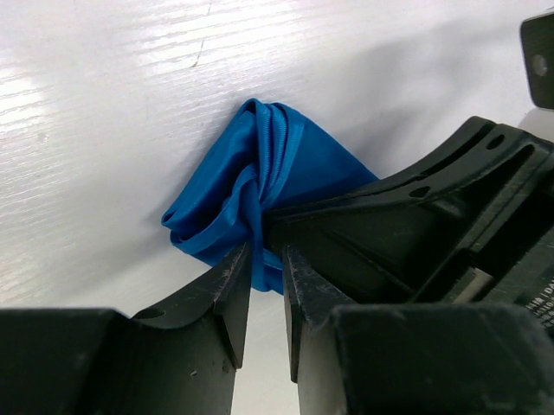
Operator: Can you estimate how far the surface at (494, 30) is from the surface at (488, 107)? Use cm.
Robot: About 5.3 cm
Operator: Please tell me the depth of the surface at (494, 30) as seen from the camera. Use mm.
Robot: About 234 mm
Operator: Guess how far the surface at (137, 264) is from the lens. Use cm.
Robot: About 16.4 cm
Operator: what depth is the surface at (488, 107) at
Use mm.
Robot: About 257 mm
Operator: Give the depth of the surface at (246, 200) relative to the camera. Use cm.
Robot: About 15.4 cm
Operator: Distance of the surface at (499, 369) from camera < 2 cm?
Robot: No
